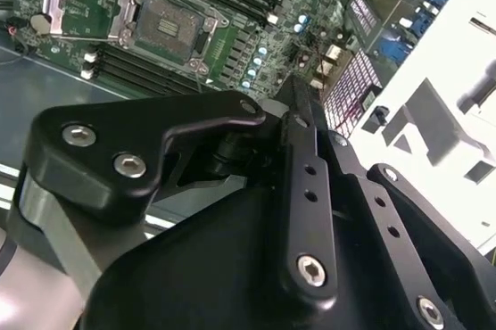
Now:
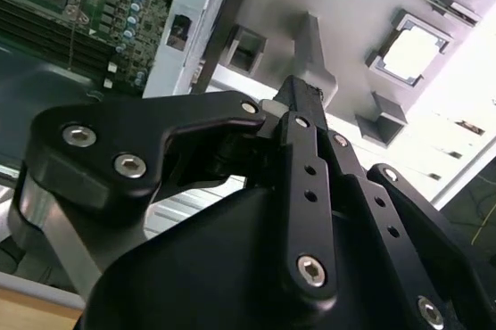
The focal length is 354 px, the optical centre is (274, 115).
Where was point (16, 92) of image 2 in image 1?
hidden
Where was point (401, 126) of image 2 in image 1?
[493, 167]
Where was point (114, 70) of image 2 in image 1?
hidden
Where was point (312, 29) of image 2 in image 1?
[428, 86]
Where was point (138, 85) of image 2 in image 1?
hidden
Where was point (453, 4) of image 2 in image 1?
out of view
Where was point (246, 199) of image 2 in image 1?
on the gripper
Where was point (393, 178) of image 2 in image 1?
on the gripper
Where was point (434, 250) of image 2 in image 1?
on the gripper
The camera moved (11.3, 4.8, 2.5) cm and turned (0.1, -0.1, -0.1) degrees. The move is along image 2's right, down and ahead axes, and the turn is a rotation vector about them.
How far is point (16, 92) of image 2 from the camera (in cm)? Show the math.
Same point in image 1: hidden, so can't triangulate
Depth ≈ 31.9 cm
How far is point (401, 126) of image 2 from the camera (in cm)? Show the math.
Same point in image 1: (493, 167)
Lens distortion: small
With the camera's turn undone = (493, 167) rotated by (-0.1, 0.1, 0.1) degrees = (494, 168)
Disparity in x = 494 − 401 = 93 px
Pixels from centre = 494 − 274 = 220 px
Depth = (focal length × move right − pixels from centre × move ahead) ÷ disparity = (354 × 11.3 − 220 × 2.5) ÷ 93 = (4000.2 − 550) ÷ 93 = 3450.2 ÷ 93 = 37.1 cm
